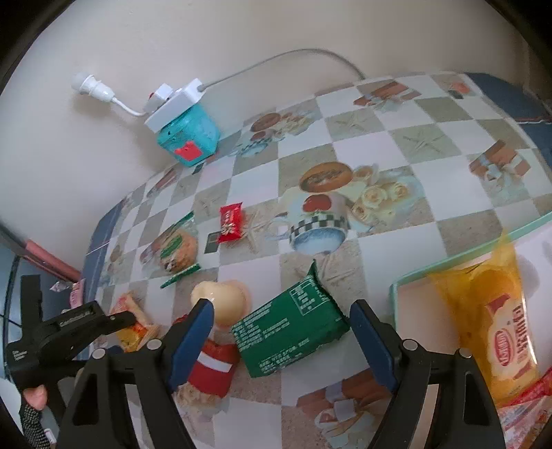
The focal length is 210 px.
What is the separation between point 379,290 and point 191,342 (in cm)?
12.0

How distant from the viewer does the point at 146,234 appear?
0.31 meters

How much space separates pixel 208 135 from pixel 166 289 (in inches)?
9.84

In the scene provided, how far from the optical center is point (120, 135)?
0.32 meters

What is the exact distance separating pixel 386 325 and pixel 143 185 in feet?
1.75

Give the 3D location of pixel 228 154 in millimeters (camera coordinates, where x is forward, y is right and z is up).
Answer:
(300, -79, 137)

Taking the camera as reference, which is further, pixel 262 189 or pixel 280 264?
pixel 262 189

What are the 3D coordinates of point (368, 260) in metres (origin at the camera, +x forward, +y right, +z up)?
(0.145, 0.064, -0.012)

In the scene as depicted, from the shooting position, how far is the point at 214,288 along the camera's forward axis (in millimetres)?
154

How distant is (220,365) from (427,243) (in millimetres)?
179

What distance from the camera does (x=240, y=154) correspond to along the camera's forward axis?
11.12 inches

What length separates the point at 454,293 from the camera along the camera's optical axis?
0.09 meters

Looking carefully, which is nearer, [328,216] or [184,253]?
[328,216]

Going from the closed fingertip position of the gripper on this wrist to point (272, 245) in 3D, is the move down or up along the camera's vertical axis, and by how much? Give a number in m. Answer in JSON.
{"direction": "up", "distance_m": 0.035}

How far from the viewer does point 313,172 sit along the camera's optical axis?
20.6 cm

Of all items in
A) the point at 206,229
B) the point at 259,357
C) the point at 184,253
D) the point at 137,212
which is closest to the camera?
the point at 259,357

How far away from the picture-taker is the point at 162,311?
215 millimetres

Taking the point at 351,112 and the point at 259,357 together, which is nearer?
the point at 259,357

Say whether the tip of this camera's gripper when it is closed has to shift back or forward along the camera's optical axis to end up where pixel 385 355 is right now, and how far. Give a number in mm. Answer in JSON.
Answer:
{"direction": "back", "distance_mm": 63}

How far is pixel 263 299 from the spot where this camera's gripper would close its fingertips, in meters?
0.04

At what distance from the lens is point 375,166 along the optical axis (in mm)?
177

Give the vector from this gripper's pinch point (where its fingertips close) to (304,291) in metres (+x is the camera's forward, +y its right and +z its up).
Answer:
(0.000, 0.014, 0.007)

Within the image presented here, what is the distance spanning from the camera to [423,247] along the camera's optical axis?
13.0 cm

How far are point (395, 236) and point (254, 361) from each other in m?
0.13

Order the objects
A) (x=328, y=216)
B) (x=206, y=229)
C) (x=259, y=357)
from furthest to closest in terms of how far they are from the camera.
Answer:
(x=206, y=229) > (x=328, y=216) > (x=259, y=357)

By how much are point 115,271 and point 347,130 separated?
454 millimetres

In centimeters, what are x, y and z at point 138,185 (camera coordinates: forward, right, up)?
(45.1, -37.0, 15.0)
